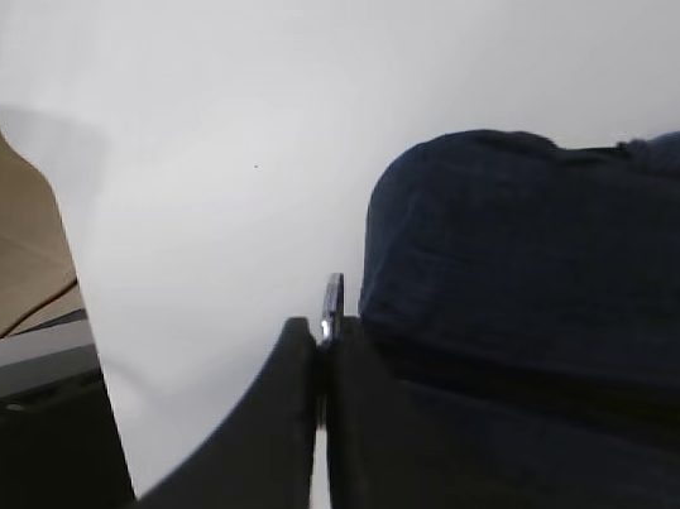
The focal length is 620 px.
> hey which is further back, the surface at 14,168 or the surface at 276,29
The farther one is the surface at 14,168.
> How far back from the lens is the surface at 573,27? Use mm. No need to be exact.
357 mm, roughly.
> Report the depth value at the surface at 143,54. Use mm. No need to be exact.
The camera is 412 mm from the surface at 143,54.
> Find the depth of the surface at 178,134. Use mm. No need to be exact.
Roughly 396 mm.
> Camera distance of the surface at 506,27? Use mm. No need to be exact.
It's about 364 mm away.
